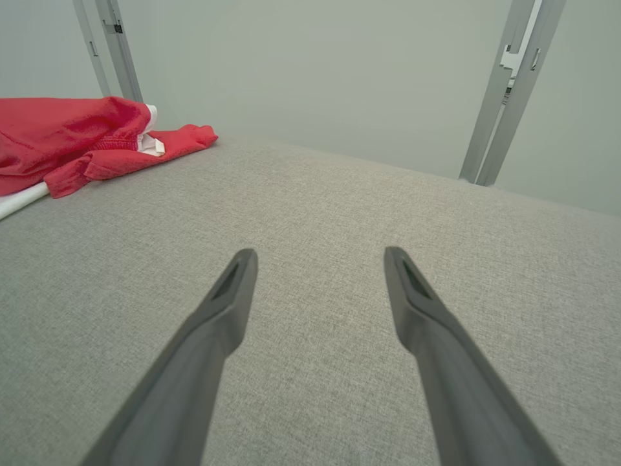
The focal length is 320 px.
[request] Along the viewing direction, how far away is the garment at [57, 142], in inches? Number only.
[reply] 14.3
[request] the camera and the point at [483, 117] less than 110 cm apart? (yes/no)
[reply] yes
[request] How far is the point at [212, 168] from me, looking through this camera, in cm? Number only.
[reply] 42.3
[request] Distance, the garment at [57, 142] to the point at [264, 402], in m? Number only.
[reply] 0.380
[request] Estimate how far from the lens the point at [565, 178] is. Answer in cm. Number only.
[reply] 62.1
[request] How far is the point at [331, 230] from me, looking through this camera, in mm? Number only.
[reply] 313
